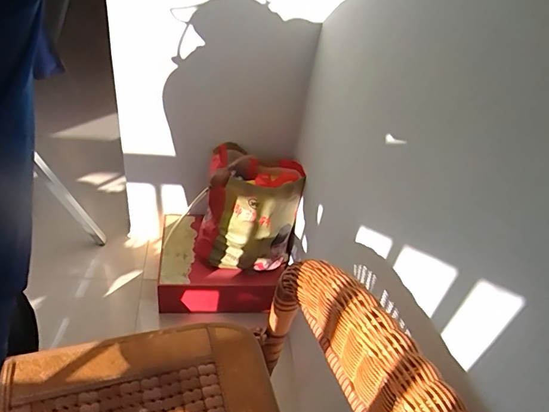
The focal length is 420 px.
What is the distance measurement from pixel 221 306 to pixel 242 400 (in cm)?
56.6

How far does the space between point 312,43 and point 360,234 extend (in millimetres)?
526

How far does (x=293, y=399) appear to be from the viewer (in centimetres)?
104.1

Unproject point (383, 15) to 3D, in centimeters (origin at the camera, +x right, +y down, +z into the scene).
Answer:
(18.1, -31.9, 72.1)

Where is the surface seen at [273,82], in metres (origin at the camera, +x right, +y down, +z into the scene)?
(-0.003, -0.309, 1.068)

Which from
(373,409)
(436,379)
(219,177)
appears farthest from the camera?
(219,177)

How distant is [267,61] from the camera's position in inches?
40.84

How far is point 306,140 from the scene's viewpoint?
1102 mm

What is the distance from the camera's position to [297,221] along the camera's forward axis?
3.704 feet

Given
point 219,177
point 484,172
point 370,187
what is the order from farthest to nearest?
point 219,177 > point 370,187 > point 484,172

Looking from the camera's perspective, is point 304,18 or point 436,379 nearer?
point 436,379

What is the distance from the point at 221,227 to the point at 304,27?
524 millimetres

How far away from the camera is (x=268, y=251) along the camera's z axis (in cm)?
112.9

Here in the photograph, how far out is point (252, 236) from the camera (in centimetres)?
107.5

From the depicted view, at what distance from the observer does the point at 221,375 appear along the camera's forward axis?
651 millimetres

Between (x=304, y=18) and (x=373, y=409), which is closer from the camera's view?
(x=373, y=409)

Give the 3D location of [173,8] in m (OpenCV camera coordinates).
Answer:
(-0.226, -0.443, 0.943)

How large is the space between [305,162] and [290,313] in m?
0.525

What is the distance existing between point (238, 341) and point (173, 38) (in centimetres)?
70.6

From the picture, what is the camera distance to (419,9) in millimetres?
613

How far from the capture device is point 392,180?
2.782 feet

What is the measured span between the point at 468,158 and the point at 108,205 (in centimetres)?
128.5

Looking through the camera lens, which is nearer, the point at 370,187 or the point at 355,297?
the point at 355,297
